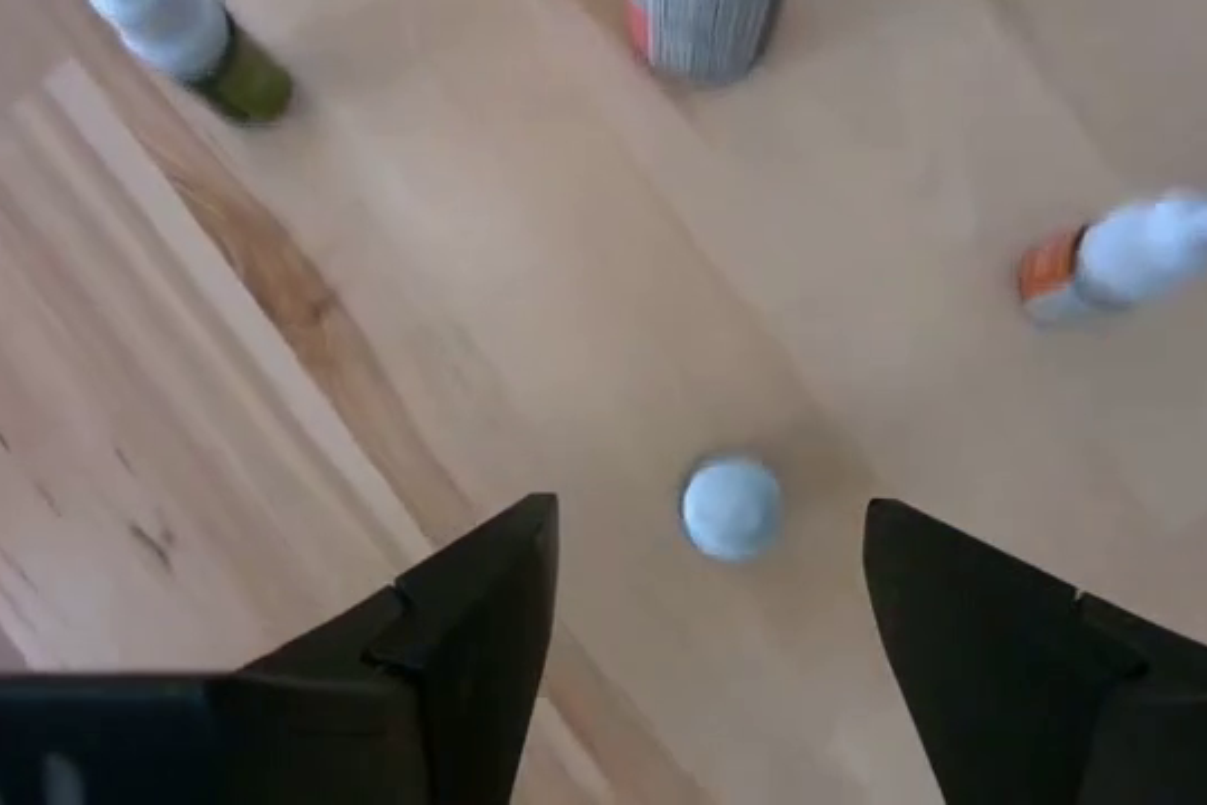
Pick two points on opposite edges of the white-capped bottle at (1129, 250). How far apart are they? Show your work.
Physical size ≈ 1.8 cm
Edge pixels: (1116, 210), (1147, 301)
Apparent size = √((1147 - 1116)² + (301 - 210)²) = 96 px
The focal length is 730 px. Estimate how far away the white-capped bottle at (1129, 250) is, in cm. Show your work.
Depth = focal length × physical size / apparent size = 730 × 1.8 / 96 = 13.7 cm
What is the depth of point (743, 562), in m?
0.168
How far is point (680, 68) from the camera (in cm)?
16.2
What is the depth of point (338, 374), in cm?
17.0
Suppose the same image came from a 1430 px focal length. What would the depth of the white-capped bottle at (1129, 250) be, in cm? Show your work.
Depth = focal length × physical size / apparent size = 1430 × 1.8 / 96 = 26.8 cm
